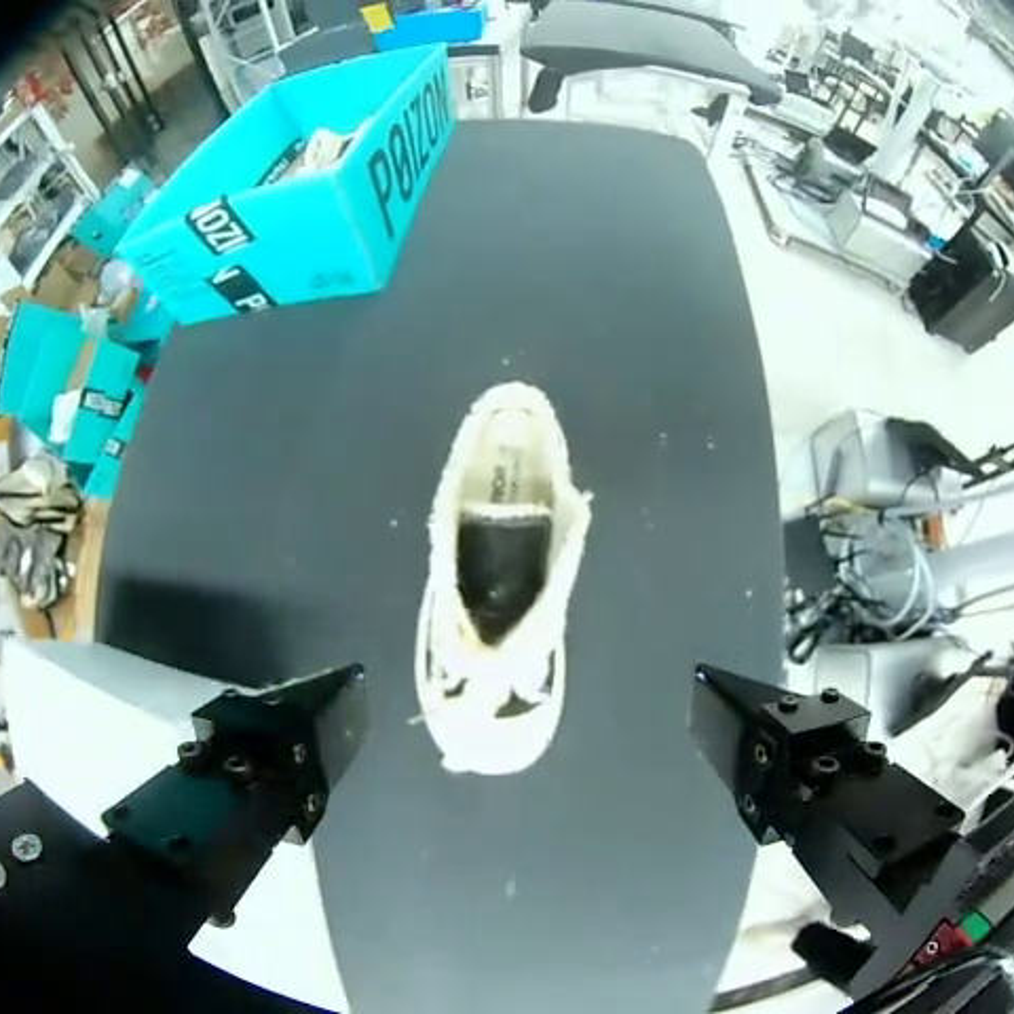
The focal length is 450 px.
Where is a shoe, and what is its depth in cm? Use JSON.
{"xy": [508, 512], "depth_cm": 25.4}
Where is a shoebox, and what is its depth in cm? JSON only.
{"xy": [246, 233], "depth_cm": 27.4}
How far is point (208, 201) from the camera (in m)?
0.228
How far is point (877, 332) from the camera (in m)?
1.287
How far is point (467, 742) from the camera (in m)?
0.252
